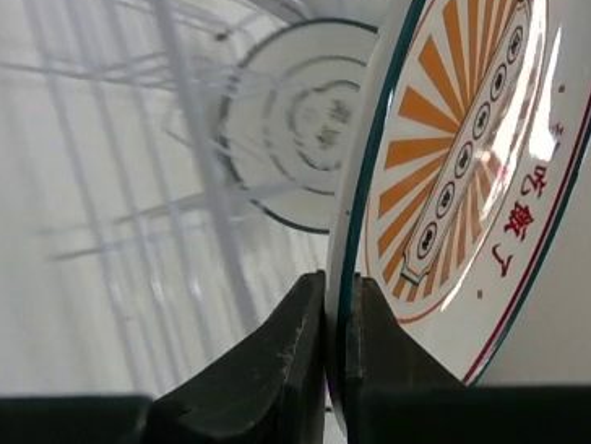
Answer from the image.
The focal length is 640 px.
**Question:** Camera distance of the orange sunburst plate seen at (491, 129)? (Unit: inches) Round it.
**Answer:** 7

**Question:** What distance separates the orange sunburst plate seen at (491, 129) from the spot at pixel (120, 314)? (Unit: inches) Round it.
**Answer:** 11

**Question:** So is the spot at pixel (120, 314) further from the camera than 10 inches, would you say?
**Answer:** yes

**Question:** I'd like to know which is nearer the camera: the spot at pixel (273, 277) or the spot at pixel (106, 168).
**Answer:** spot at pixel (106, 168)

